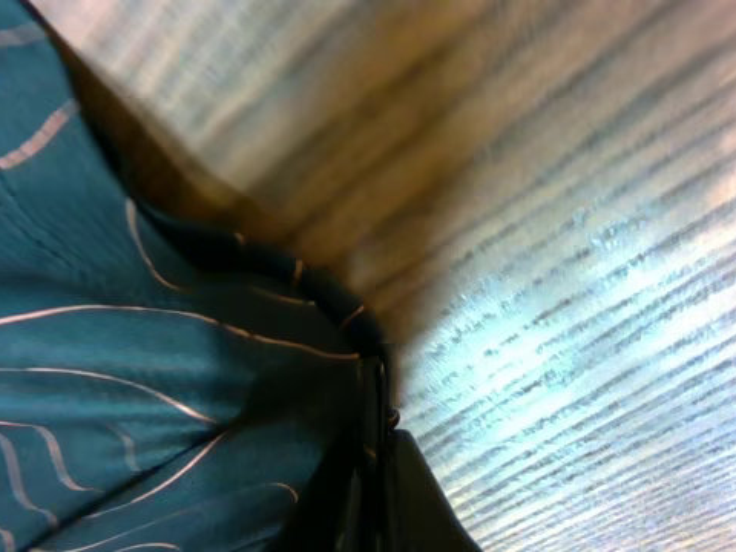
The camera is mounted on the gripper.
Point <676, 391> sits 3.8 in from the camera.
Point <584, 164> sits 3.1 in from the camera.
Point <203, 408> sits 4.1 in from the camera.
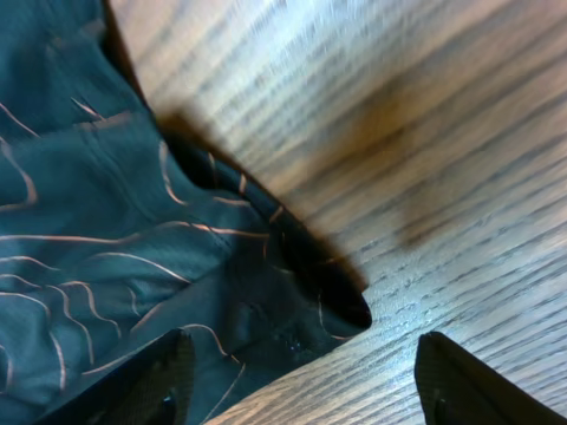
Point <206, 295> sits 4.9 in from the camera.
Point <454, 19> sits 3.6 in from the camera.
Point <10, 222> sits 5.0 in from the camera.
